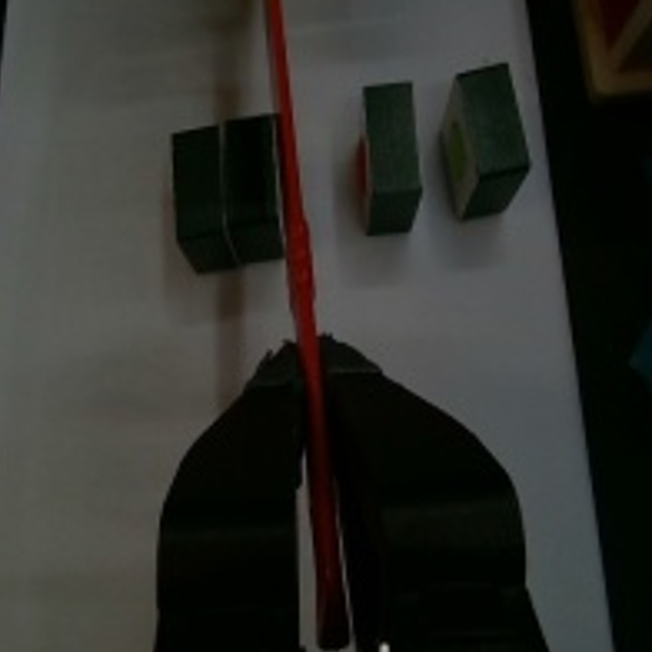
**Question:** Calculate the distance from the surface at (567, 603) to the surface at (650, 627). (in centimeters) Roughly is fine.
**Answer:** roughly 3cm

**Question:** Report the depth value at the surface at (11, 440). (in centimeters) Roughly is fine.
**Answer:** The depth is 22cm.

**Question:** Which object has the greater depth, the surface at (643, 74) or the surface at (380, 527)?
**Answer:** The surface at (643, 74).

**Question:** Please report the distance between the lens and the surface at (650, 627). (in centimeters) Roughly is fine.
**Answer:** Maybe 21cm.

